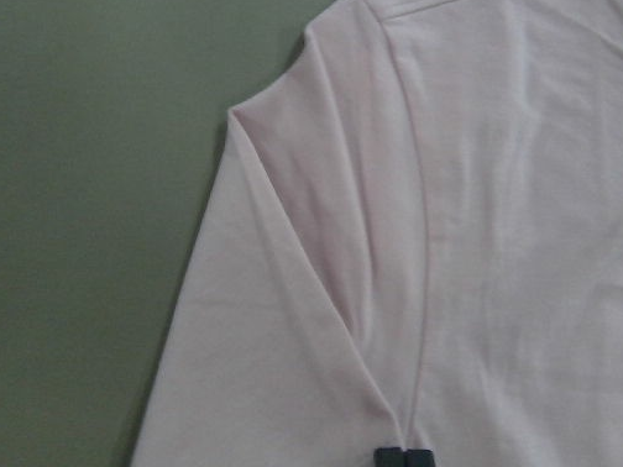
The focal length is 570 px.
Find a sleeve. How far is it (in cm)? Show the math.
Location: (291, 358)
Edge pixels: (203, 217), (423, 278)
Apparent size = sqrt((423 - 203)**2 + (278 - 217)**2) = 228 px
Actual size ~ 8.1 cm
Depth = focal length * actual size / apparent size = 570 * 8.1 / 228 = 20.2 cm
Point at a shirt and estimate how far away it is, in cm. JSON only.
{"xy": [477, 245], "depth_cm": 21.9}
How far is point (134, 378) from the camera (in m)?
0.18
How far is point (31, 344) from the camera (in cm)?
17.7
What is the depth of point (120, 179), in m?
0.19
